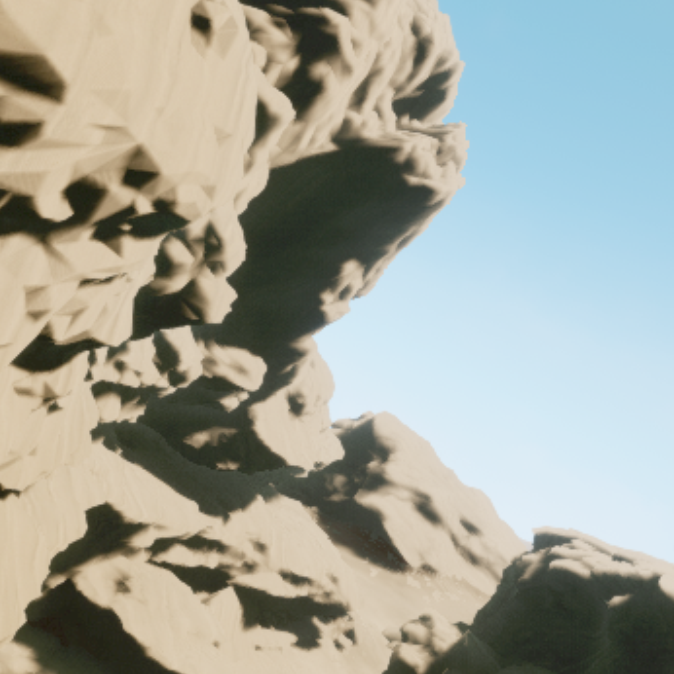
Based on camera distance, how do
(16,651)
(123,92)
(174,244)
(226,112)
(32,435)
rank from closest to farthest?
1. (123,92)
2. (226,112)
3. (32,435)
4. (174,244)
5. (16,651)

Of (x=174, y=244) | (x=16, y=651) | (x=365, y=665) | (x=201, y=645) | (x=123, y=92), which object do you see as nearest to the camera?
(x=123, y=92)

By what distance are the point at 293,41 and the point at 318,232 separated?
49.1 ft

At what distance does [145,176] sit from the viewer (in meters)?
13.2

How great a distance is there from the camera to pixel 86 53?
36.8ft

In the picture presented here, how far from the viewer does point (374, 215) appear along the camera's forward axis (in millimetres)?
43475

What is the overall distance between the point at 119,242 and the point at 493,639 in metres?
42.8

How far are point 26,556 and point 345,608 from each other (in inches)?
1742

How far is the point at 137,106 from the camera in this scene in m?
12.4

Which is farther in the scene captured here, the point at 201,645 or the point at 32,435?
the point at 201,645

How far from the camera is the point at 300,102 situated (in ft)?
103

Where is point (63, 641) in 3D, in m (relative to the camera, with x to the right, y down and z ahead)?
(-14.52, 15.81, 35.64)

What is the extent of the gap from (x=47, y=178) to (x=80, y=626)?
3273 cm

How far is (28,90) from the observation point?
10491 millimetres

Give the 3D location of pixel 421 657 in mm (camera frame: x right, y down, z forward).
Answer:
(5519, 20324, 43014)

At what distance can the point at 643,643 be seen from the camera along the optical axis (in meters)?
34.7

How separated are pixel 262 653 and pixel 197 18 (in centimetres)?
4655

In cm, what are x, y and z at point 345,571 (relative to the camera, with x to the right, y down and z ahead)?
(81, 2050, 5883)

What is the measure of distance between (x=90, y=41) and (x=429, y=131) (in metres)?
36.5

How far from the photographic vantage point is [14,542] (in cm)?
1757

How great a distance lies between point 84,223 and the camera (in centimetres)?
1317

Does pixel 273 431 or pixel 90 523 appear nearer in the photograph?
pixel 90 523

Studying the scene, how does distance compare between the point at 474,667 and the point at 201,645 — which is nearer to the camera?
the point at 201,645
